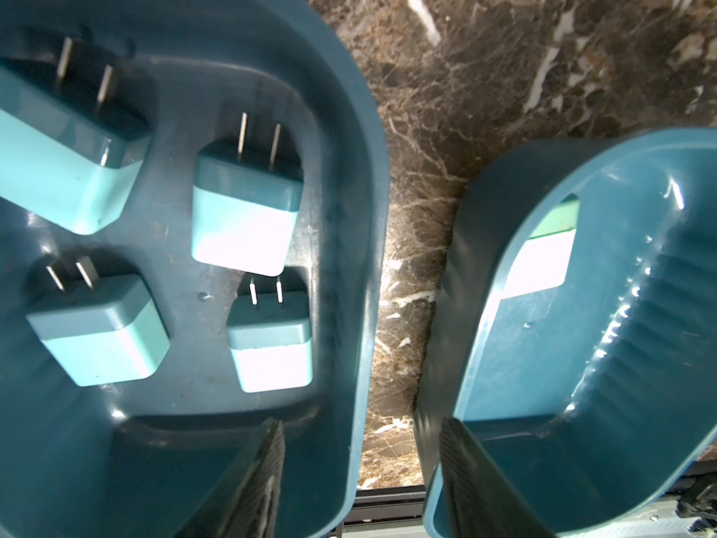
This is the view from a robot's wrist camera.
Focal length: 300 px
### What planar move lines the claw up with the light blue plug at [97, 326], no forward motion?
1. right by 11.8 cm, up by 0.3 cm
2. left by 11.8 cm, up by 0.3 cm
2

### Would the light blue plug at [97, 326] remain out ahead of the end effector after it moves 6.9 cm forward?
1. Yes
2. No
2

